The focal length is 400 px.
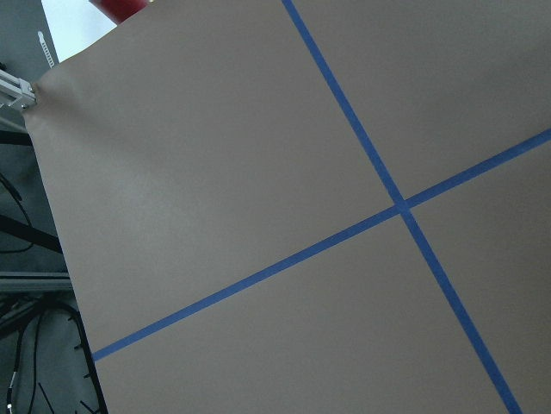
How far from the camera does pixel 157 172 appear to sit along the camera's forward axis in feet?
1.61

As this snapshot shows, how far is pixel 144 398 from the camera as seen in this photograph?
0.45 metres

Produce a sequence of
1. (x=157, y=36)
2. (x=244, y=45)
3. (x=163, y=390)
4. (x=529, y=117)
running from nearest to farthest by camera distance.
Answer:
(x=529, y=117), (x=163, y=390), (x=244, y=45), (x=157, y=36)

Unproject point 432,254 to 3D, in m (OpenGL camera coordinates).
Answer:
(0.149, -0.043, -0.381)

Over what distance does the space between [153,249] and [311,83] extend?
0.872 feet

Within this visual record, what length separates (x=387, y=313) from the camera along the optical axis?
0.39 metres

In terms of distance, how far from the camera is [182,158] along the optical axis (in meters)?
0.48

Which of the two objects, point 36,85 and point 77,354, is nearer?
point 36,85

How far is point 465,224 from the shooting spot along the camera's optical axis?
1.237 feet

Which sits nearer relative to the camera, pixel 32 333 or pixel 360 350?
pixel 360 350

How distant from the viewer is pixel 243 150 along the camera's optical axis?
46.2 cm

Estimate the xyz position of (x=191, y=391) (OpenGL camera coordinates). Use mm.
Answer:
(-92, -197, -434)

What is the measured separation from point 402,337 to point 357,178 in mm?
161

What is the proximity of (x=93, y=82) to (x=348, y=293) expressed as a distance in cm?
43.7

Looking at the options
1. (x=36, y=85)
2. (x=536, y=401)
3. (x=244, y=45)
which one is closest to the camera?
(x=536, y=401)

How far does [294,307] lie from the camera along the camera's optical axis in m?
0.41

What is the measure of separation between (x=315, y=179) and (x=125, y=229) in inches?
9.56

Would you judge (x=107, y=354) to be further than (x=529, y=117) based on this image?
Yes

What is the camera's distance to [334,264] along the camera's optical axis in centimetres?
40.9

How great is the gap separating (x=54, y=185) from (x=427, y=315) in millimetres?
484

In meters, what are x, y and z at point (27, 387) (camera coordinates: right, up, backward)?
(-0.874, -0.628, -1.403)

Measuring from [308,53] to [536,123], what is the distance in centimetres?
24.3

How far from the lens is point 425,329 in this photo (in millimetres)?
373
